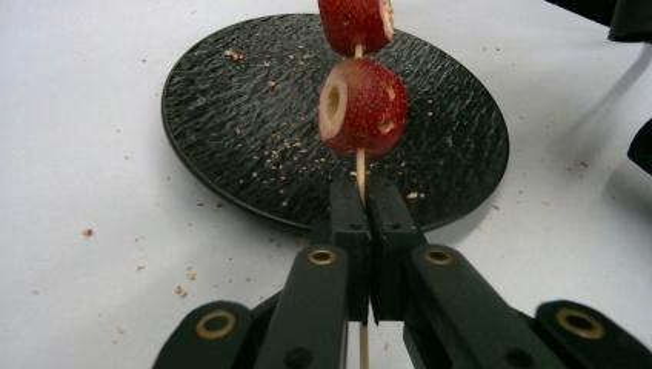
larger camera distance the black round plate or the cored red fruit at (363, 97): black round plate
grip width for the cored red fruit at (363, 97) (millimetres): 26
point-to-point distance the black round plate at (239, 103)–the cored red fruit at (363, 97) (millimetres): 134
